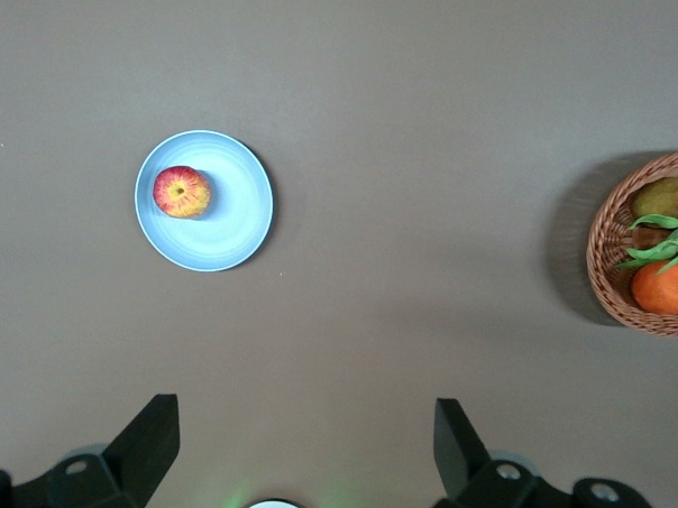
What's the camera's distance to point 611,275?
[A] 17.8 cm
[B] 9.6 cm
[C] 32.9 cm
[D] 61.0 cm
[D] 61.0 cm
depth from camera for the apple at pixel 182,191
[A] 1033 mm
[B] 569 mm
[B] 569 mm
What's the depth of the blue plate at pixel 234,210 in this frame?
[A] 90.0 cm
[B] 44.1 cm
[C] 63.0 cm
[C] 63.0 cm
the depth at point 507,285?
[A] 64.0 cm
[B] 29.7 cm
[A] 64.0 cm
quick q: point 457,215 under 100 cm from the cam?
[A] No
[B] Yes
[B] Yes
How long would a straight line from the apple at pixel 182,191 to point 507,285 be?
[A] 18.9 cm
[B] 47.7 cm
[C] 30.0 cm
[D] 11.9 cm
[B] 47.7 cm
